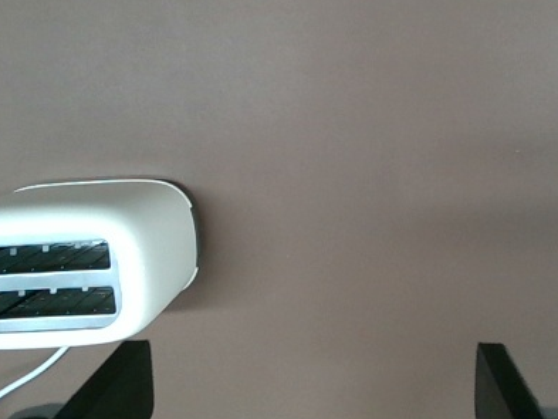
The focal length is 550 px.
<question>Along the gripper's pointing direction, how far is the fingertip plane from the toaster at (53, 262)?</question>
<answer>349 mm</answer>
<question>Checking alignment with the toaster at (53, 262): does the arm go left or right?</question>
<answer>Left</answer>
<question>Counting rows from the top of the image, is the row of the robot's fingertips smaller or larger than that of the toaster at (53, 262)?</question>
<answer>Larger</answer>
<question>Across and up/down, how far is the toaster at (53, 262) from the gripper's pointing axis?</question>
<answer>Left 269 mm, down 58 mm</answer>
